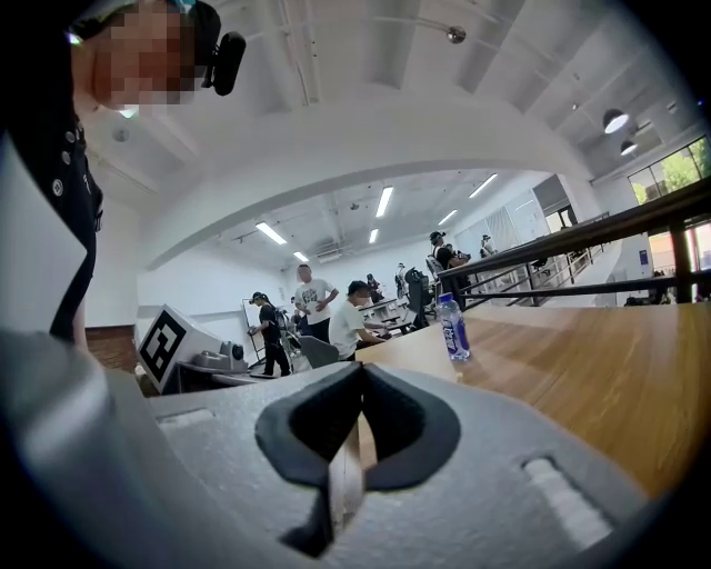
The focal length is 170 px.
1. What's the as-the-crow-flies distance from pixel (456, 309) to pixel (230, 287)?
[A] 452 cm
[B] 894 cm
[A] 452 cm
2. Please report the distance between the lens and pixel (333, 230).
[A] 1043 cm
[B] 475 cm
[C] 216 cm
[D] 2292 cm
[B] 475 cm
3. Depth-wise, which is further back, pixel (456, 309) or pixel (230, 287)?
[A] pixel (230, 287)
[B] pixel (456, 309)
[A] pixel (230, 287)
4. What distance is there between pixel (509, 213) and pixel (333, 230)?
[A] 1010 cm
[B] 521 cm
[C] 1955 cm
[B] 521 cm
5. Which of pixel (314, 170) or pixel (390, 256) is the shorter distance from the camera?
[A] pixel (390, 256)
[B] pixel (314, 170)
[B] pixel (314, 170)
